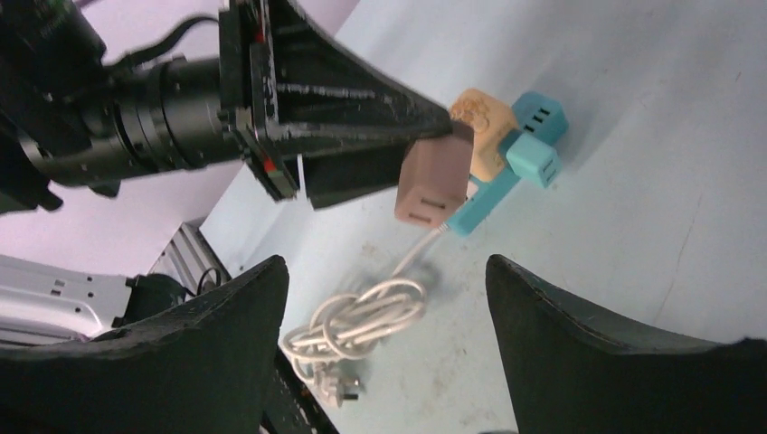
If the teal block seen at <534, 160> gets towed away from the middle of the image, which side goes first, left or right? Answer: Right
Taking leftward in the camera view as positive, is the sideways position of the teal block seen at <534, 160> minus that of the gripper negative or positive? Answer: Negative
